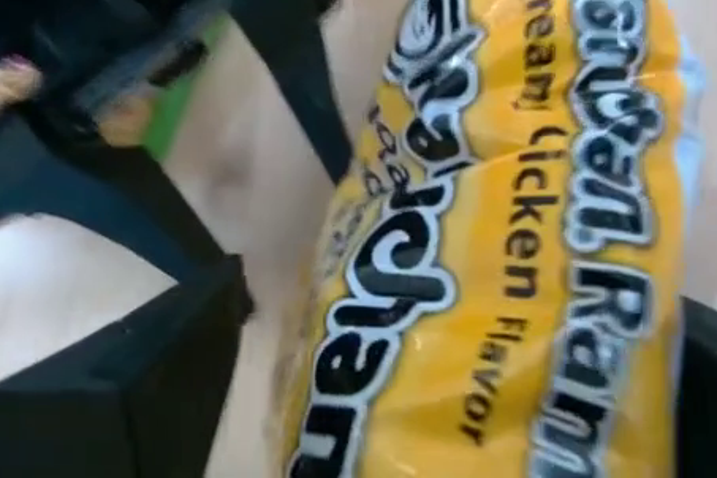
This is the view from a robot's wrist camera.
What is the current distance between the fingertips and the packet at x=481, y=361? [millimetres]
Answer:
About 40 mm.
